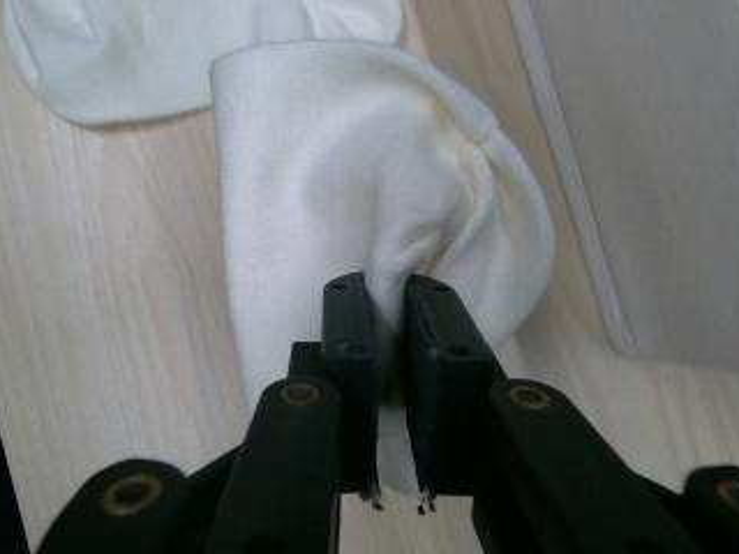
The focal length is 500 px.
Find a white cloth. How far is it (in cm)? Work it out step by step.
Position in the image: (379, 185)
Endpoints: (224, 232), (534, 178)
Size in the image = √((534 - 224)² + (232 - 178)²) = 315 px
True size ≈ 6.8 cm
Distance = focal length × true size / size in the image = 500 × 6.8 / 315 = 10.8 cm
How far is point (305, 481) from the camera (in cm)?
5.3
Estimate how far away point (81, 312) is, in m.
0.19
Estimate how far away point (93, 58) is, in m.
0.19
